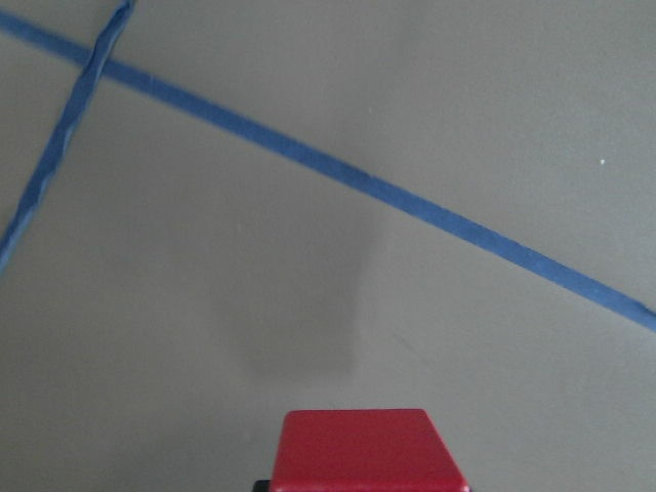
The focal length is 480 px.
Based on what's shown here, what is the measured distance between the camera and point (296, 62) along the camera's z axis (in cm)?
22.2

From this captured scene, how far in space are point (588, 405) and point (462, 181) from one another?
0.419ft

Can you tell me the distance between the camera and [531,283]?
23.2 centimetres

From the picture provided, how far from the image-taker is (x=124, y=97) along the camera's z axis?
0.713 feet

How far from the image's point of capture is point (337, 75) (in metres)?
0.223

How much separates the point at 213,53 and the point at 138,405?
0.167 meters

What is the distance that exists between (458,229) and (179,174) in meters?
0.133

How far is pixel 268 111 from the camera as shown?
22.2cm

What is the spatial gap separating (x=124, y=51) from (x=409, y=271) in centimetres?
16.6

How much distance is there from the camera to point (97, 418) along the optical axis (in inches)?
8.69

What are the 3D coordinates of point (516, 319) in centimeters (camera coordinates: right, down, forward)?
(9.1, 3.4, 23.2)

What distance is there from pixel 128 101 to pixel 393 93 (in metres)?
0.122

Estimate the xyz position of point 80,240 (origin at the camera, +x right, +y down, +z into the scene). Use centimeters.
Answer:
(-11.3, -0.4, 21.8)

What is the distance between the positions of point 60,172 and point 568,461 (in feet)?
0.917

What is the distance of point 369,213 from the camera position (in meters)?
0.226

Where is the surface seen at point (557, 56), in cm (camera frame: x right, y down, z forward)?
(11.0, -9.3, 23.0)

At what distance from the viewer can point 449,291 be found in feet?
0.754

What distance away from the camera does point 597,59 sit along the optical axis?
231 millimetres
